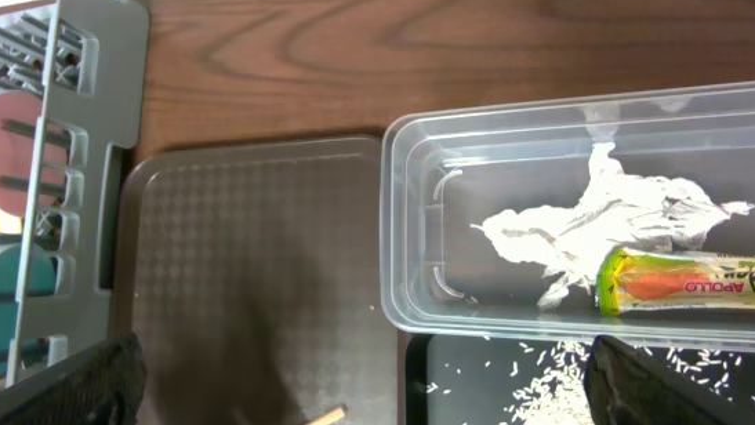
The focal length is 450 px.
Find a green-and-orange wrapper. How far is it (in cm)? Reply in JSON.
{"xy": [649, 280], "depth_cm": 28.6}
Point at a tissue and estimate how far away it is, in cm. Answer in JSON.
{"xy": [646, 213], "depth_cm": 29.5}
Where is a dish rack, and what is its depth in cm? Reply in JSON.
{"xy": [61, 50], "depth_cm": 41.2}
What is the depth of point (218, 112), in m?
0.451
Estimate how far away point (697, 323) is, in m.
0.276
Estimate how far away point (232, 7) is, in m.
0.464
